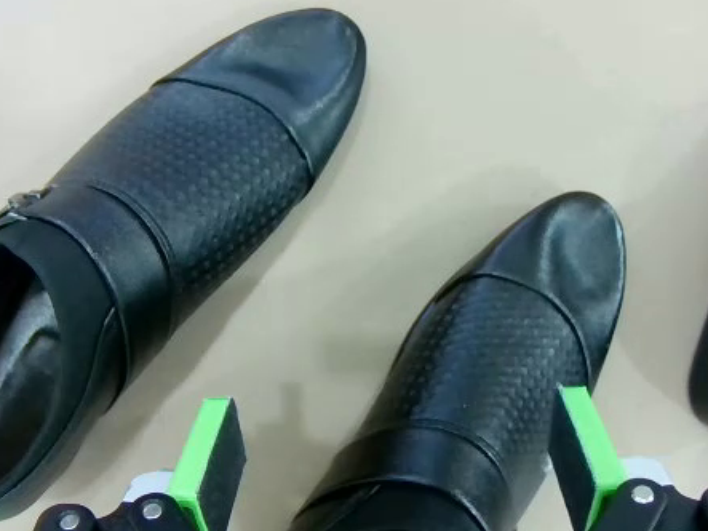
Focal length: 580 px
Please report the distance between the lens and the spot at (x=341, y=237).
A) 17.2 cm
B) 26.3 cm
B
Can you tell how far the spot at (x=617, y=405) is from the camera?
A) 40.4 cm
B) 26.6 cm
B
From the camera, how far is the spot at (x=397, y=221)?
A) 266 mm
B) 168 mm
A
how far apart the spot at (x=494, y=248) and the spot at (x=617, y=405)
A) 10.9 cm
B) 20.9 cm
A
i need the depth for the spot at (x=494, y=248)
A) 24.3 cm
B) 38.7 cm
A
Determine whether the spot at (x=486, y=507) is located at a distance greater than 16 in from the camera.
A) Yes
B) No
B
